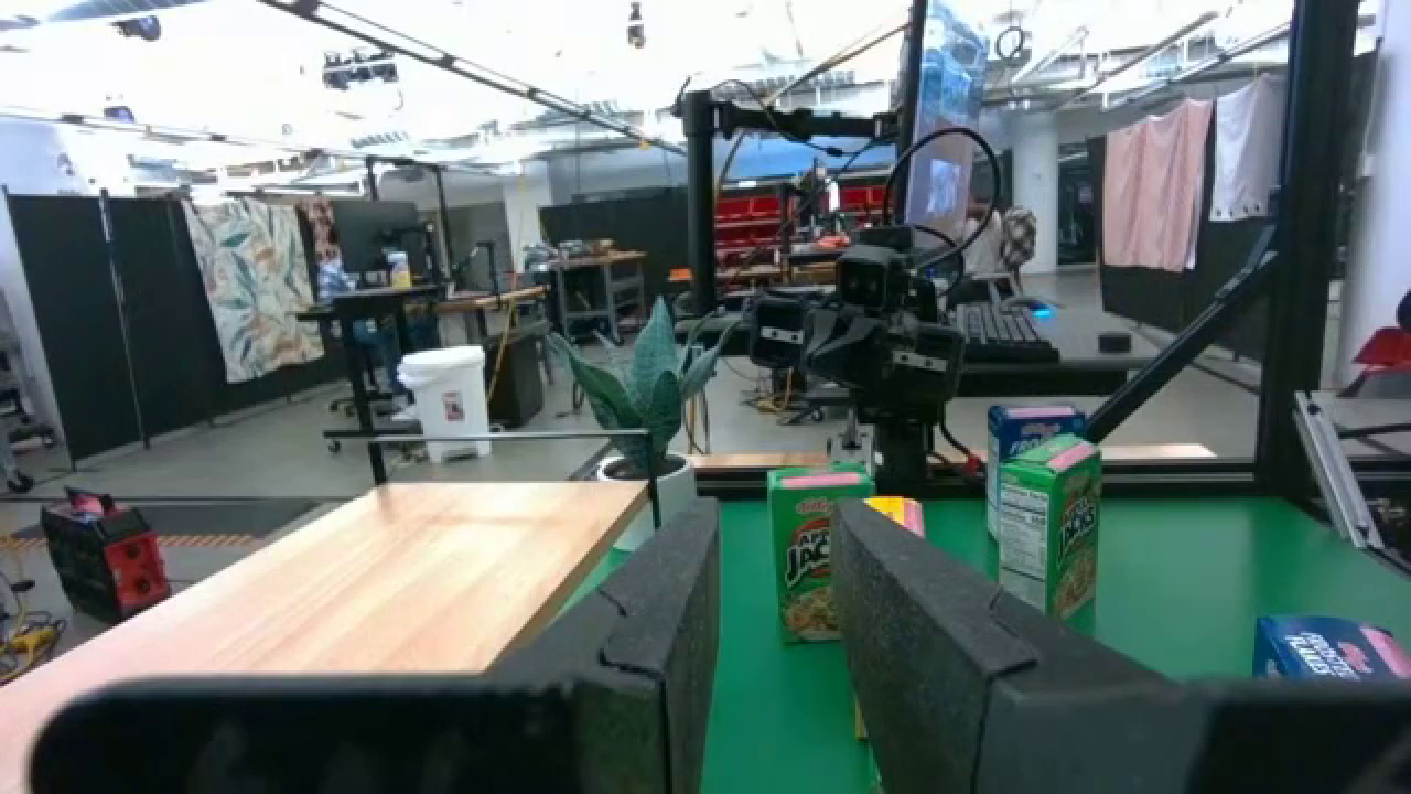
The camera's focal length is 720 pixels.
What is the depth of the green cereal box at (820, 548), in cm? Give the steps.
True span ≈ 12.4 cm
Opposite edges: (820, 470), (820, 638)
Span in the image = 638 - 470 = 168 px
Depth = focal length × true span / span in the image = 720 × 12.4 / 168 = 53.1 cm
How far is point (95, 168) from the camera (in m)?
4.861
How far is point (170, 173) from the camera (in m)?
5.205
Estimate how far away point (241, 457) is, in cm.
457.4
